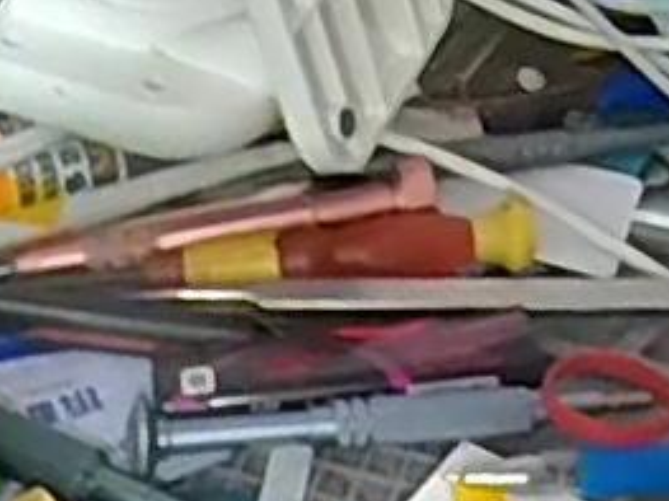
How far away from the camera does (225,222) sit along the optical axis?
346mm

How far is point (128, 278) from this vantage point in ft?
1.098

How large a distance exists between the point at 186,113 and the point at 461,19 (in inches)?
3.74

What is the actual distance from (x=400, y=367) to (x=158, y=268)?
0.204 ft

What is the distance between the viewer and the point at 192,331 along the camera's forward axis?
12.80 inches

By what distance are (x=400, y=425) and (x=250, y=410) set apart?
0.030 m

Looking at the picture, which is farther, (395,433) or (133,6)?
(133,6)

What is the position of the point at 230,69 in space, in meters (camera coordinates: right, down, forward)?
(-0.023, -0.040, 0.333)

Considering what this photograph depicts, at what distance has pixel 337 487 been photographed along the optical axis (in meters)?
0.308

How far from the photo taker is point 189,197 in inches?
13.97

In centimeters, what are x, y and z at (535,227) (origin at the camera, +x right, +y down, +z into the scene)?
(4.7, -0.5, 34.9)

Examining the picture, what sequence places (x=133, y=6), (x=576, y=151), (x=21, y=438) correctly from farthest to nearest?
1. (x=576, y=151)
2. (x=133, y=6)
3. (x=21, y=438)

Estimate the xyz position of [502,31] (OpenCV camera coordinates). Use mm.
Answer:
(44, -57, 389)

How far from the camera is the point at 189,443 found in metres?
0.300

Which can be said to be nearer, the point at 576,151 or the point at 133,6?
the point at 133,6

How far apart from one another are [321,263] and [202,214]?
3.2cm

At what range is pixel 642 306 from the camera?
0.331 meters

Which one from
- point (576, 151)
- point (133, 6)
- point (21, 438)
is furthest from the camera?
point (576, 151)

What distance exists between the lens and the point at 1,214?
13.07 inches

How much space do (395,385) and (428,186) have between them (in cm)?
5.6

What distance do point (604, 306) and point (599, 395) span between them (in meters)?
0.026

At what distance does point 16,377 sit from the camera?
1.054 ft
